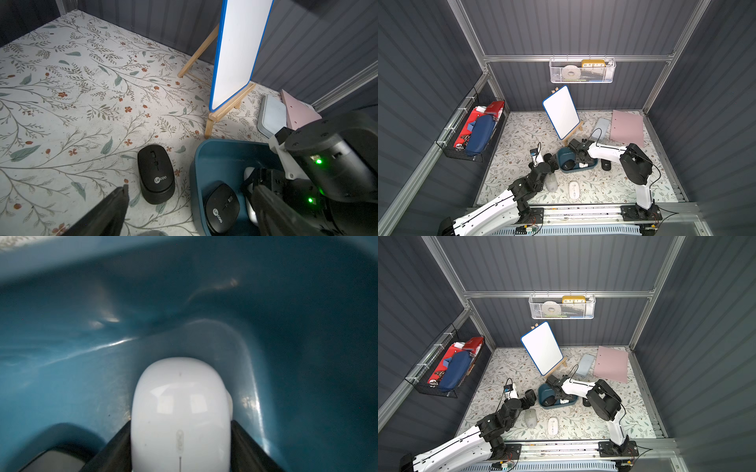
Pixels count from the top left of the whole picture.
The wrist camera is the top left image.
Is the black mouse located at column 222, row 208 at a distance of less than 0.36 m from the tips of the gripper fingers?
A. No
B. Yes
B
